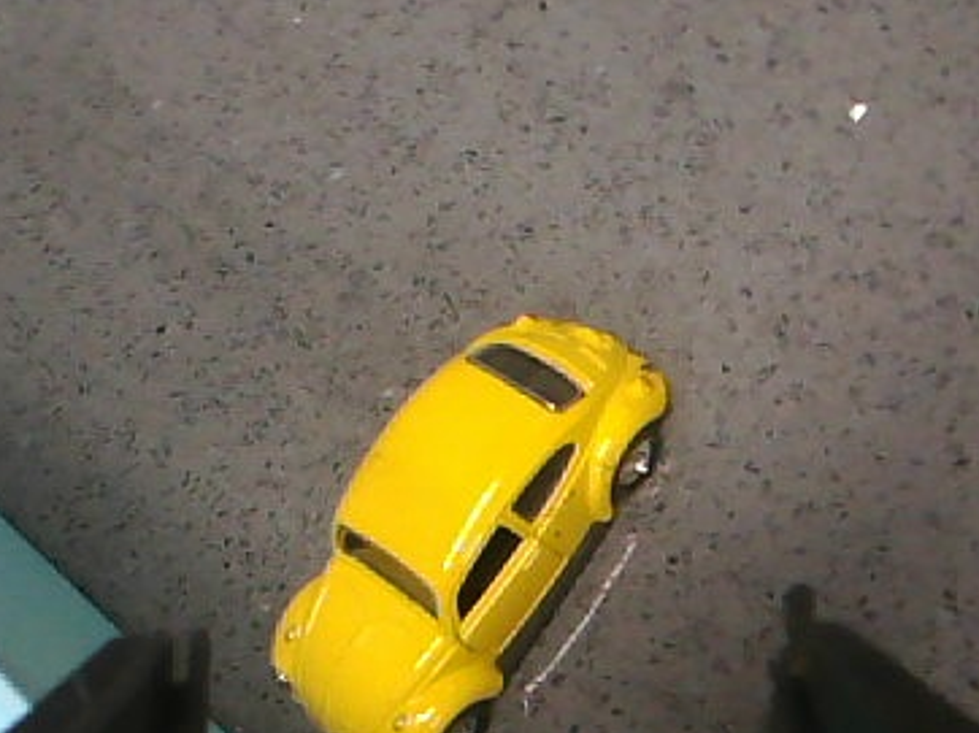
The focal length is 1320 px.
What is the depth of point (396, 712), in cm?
26.8
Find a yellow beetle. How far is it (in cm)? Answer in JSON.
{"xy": [480, 493], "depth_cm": 26.0}
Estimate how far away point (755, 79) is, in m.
0.314
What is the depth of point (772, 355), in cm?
28.8
